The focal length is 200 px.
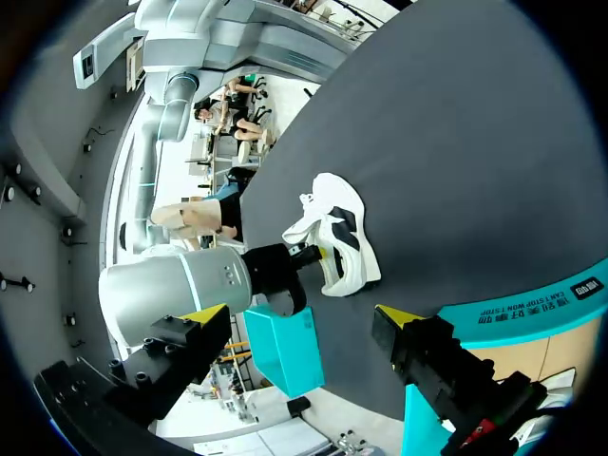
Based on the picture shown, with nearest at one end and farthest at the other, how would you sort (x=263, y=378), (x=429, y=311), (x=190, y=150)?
(x=429, y=311), (x=263, y=378), (x=190, y=150)

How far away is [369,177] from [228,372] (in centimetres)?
320.5

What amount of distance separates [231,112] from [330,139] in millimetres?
2999

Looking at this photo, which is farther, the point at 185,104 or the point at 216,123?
the point at 216,123

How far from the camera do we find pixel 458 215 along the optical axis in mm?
248

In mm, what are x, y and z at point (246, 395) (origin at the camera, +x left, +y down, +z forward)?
(797, 2327, 2082)

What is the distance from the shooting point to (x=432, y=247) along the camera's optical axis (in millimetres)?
292

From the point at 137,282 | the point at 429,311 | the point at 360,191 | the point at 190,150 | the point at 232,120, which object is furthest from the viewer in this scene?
the point at 190,150

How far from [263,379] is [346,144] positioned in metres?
3.881

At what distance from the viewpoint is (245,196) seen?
46.21 inches

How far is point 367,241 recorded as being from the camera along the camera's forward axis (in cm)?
41.5

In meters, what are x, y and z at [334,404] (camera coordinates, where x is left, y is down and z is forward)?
(-0.368, 1.943, 1.634)

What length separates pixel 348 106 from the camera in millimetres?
434

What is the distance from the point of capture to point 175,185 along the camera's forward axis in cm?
296.8

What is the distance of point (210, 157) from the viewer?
10.028 ft

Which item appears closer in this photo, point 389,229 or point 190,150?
point 389,229

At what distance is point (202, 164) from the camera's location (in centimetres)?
308.0

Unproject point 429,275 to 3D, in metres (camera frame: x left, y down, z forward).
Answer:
(-0.224, 0.076, 0.295)

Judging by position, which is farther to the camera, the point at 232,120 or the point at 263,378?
the point at 263,378

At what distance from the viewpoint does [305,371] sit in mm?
531

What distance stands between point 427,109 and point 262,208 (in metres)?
0.793

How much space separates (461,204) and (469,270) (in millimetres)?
105

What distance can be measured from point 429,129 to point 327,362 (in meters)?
0.674
